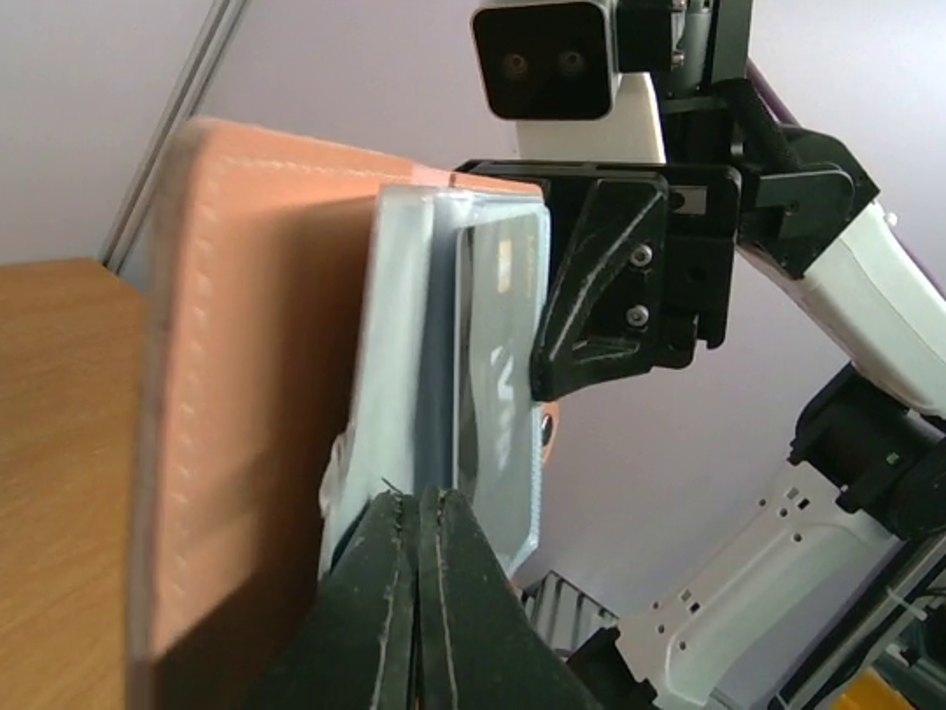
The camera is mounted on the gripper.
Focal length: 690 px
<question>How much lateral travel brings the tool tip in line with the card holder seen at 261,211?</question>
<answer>Left by 1.9 cm</answer>
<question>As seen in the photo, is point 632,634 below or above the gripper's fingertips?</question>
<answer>Below</answer>
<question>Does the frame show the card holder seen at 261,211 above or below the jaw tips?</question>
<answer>Above</answer>
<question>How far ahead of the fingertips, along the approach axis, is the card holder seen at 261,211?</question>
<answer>0.6 cm</answer>
